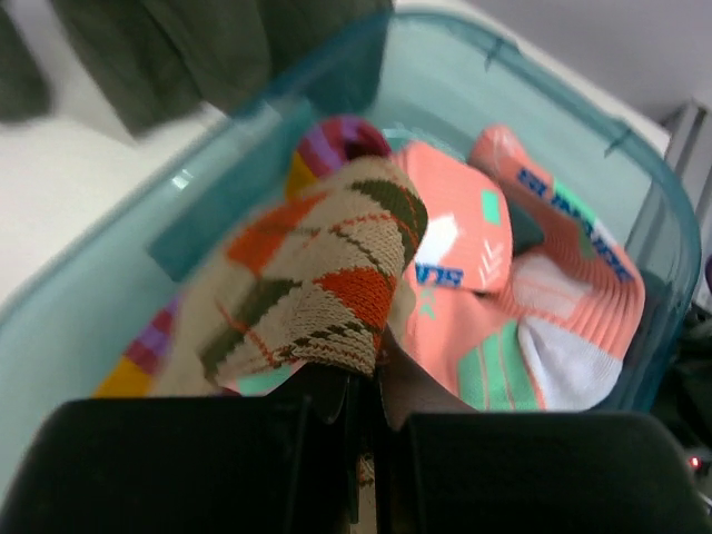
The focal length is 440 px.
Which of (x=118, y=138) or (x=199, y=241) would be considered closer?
(x=199, y=241)

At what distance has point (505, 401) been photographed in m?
0.215

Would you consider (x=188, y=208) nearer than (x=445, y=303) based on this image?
Yes

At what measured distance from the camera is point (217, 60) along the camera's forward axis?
0.279 metres

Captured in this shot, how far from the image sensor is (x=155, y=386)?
18.9 cm

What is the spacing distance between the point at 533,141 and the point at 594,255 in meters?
0.109

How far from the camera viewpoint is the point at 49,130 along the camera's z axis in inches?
11.30

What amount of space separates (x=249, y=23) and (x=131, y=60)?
0.253 ft

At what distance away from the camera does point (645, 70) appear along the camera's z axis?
418 mm

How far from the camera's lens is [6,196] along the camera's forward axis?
26.7cm

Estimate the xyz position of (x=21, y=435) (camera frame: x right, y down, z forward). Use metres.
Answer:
(-0.135, 0.067, 0.171)

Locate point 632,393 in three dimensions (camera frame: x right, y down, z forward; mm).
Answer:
(139, 64, 221)

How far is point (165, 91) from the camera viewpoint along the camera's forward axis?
0.288m

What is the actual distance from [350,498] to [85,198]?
283 mm

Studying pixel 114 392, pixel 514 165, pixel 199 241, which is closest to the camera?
pixel 114 392

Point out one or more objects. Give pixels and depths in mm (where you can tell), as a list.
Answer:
- magenta-and-orange striped sock (334, 138): 244 mm
- brown-orange argyle sock (323, 267)

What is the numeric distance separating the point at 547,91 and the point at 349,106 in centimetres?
13.6

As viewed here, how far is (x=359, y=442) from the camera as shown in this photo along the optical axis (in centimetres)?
7.9
